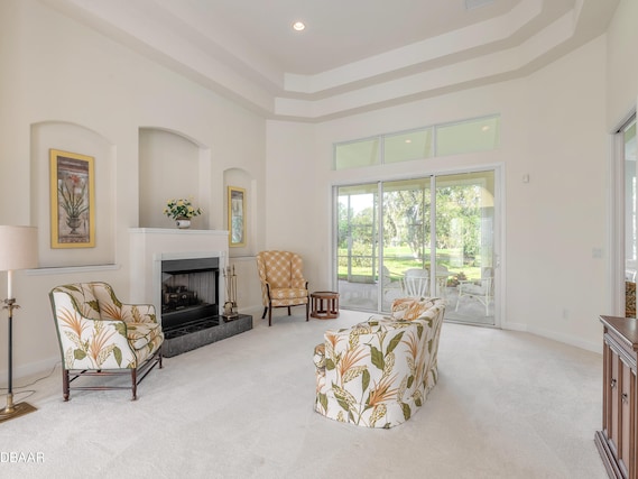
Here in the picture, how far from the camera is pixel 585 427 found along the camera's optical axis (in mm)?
2512

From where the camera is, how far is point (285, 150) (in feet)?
22.4

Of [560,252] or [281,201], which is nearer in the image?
[560,252]

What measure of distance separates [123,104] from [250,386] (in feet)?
12.0

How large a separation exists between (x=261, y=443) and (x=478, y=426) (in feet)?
5.08

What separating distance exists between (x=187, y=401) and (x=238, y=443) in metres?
0.82

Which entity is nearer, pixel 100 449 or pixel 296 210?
pixel 100 449

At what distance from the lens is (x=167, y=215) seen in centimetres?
496

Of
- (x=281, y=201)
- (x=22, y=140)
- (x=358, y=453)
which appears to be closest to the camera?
(x=358, y=453)

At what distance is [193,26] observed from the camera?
445cm

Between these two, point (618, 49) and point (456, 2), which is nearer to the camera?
point (618, 49)

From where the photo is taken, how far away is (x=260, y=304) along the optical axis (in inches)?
257

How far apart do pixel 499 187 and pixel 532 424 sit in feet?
12.3

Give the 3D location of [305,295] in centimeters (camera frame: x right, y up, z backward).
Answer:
(-23, -93, -576)

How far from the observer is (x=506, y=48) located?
4.92 m

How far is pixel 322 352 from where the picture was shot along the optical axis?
274cm

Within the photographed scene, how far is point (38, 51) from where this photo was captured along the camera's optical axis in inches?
136

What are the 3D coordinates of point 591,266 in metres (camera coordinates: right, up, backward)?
(3.37, -0.33, -4.34)

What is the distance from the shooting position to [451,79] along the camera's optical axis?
17.6 feet

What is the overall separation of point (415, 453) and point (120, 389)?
2.49m

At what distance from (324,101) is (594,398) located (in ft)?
19.1

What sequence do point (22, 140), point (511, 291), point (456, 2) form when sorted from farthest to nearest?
1. point (511, 291)
2. point (456, 2)
3. point (22, 140)

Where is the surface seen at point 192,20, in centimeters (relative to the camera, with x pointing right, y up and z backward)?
(-163, 281, -442)
